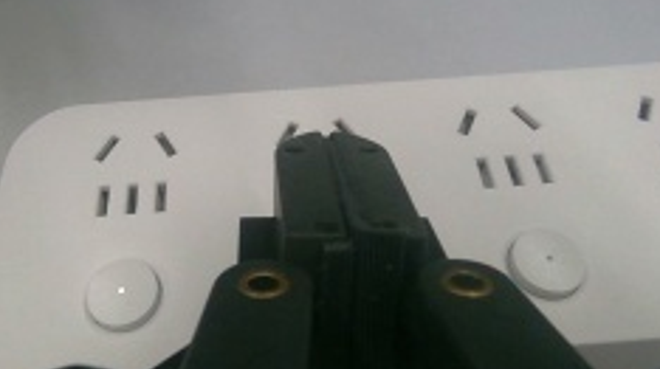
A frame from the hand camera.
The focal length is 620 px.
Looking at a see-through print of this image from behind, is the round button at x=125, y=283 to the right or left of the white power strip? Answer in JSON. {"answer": "right"}
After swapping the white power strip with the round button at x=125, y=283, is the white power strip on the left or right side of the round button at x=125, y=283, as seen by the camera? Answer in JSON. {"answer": "left"}
